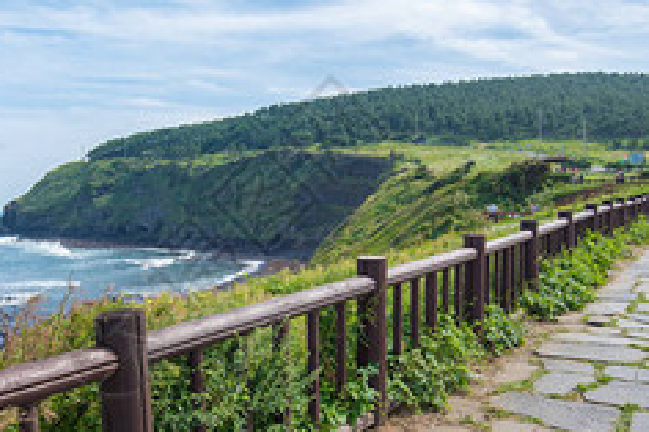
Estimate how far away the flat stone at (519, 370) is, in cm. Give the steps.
Edge pixels: (496, 372), (538, 367)
Physical span: about 33.1 cm
Span in pixels = sqrt((538 - 496)^2 + (372 - 367)^2) = 42 px
Focal length: about 680 px
Depth = focal length * physical span / span in pixels = 680 * 33.1 / 42 = 535.9 cm
